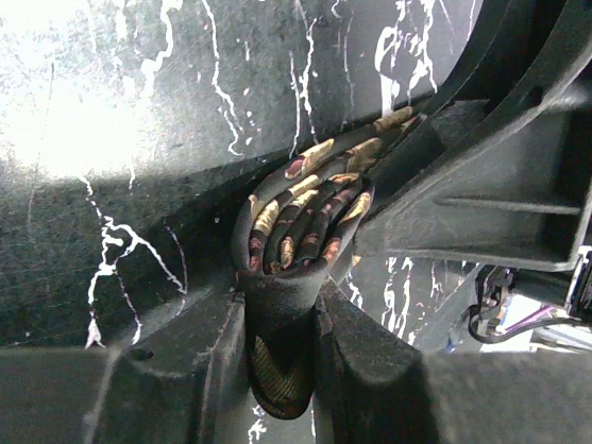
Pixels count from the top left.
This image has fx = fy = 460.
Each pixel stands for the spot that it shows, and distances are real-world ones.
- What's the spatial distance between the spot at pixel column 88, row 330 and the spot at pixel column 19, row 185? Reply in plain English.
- I'd say 47 mm.
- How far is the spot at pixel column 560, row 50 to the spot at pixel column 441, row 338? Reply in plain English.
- 297 mm or so.
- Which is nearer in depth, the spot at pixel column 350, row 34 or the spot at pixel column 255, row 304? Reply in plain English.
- The spot at pixel column 255, row 304, I think.
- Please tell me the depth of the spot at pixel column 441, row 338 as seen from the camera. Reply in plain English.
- It's 396 mm away.
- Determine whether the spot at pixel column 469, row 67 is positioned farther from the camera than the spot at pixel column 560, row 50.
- yes
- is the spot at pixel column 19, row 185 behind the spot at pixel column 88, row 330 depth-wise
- no
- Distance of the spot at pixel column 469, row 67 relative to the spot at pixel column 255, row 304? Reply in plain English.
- Best guess: 144 mm.
